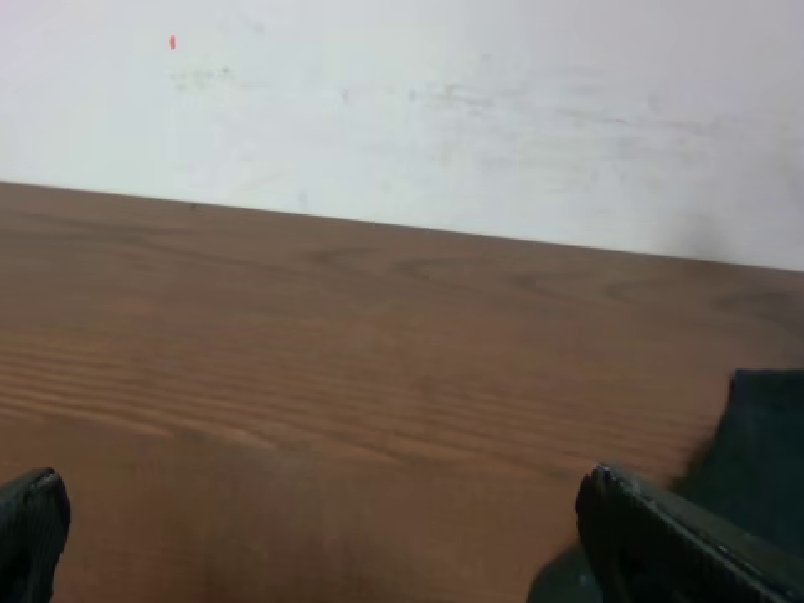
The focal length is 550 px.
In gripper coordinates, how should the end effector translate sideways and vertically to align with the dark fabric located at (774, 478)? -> Move 28 cm right and 17 cm down.
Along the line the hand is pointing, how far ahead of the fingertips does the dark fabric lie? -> 18 cm or so.
